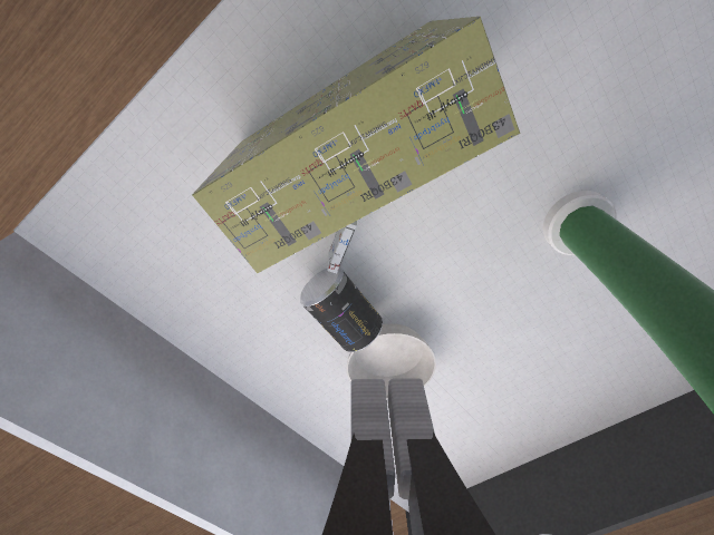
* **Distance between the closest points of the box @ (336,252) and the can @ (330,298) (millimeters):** 8 mm
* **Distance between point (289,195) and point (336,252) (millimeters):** 183 mm
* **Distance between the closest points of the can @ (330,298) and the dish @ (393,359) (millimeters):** 12 mm
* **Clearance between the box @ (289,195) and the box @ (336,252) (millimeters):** 48 mm
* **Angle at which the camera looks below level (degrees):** 59°
